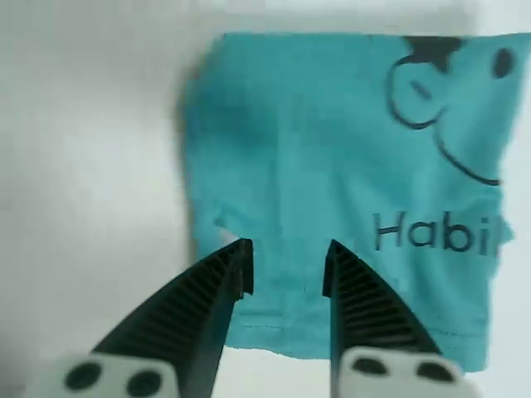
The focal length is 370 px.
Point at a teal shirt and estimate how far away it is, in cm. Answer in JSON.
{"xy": [332, 149], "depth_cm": 15.6}
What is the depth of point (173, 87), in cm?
17.3
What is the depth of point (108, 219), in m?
0.196
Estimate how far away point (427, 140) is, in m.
0.152
